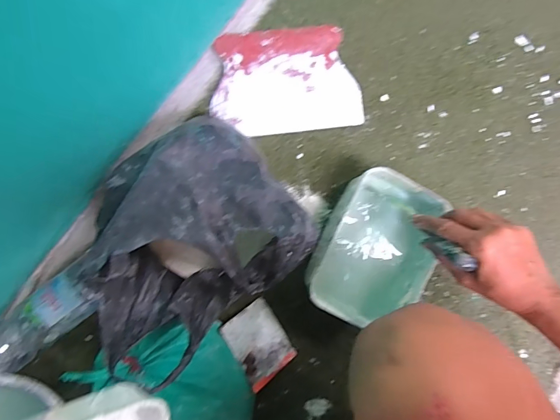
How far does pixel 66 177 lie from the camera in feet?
1.401

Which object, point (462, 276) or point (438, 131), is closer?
point (462, 276)

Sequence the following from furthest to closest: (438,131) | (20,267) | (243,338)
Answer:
(438,131), (243,338), (20,267)

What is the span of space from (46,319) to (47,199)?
162mm

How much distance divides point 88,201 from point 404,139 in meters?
0.454

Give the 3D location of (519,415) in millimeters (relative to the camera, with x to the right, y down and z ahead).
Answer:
(157, 134, 253)

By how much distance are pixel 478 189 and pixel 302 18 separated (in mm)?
372

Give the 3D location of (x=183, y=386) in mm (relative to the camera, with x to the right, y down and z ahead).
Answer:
(-116, 212, 463)

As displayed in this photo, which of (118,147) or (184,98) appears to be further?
(184,98)

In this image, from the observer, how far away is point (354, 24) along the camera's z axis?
22.38 inches

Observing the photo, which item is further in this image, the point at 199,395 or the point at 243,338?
the point at 243,338

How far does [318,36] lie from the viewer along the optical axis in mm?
554

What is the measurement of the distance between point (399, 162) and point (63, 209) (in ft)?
1.506

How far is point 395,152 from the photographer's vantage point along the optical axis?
0.579 m

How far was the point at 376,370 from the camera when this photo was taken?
0.849ft

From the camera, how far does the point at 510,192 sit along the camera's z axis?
1.991ft

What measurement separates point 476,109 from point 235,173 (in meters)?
0.398

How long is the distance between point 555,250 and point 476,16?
38.9 cm

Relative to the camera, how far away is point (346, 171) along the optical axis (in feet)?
1.900

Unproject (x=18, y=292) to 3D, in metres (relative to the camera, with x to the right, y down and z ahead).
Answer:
(-0.350, 0.110, 0.516)

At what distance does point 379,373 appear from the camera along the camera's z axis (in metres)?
0.257

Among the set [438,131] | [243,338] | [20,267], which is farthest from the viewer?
[438,131]

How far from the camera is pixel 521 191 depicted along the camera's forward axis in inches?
23.90
